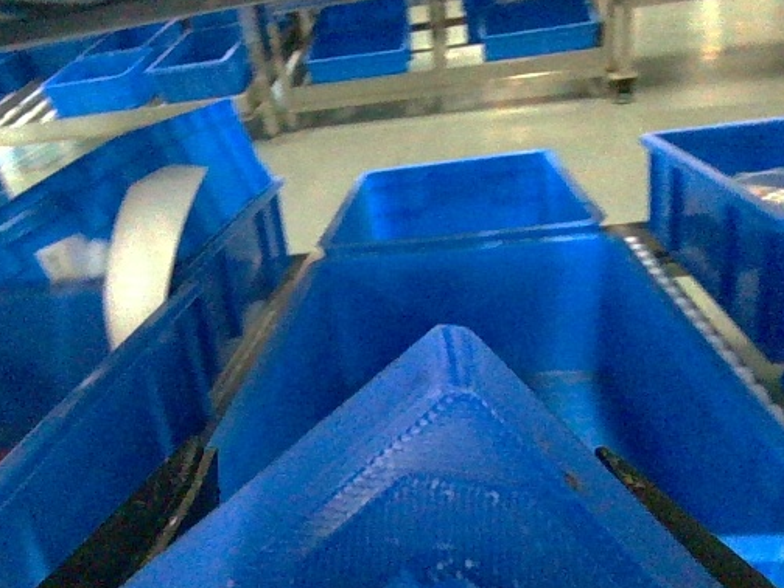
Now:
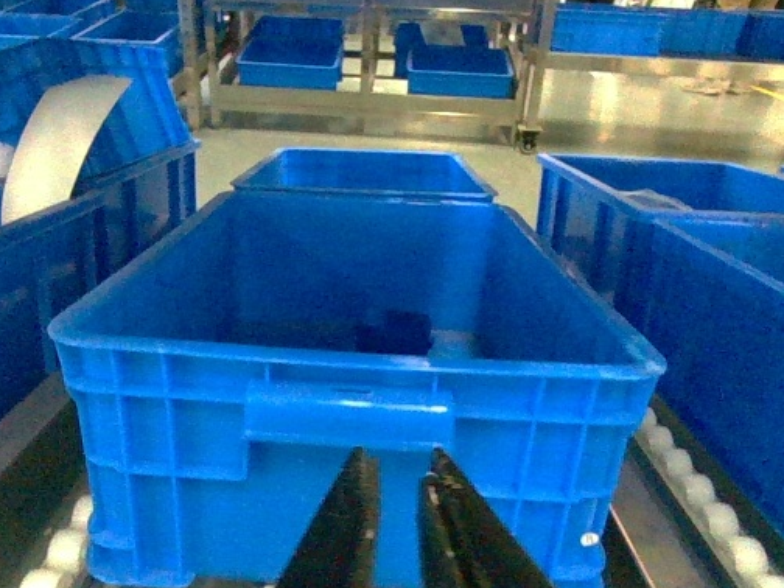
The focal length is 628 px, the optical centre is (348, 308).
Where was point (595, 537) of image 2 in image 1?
out of view
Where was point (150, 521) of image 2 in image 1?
out of view
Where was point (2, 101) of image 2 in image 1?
[91, 201]
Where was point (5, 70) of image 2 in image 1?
[89, 172]
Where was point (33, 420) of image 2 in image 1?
hidden
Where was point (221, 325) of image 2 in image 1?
[330, 401]
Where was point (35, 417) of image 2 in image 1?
hidden
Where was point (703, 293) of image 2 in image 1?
out of view
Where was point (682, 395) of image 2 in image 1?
out of view
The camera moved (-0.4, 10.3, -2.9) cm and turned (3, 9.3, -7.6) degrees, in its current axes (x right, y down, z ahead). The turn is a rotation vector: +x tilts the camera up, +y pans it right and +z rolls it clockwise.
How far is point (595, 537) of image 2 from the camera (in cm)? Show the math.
Same point in image 1: out of view, so can't triangulate
Estimated depth: about 35.3 cm
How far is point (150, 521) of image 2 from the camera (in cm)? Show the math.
Same point in image 1: out of view, so can't triangulate
Estimated depth: about 35.7 cm
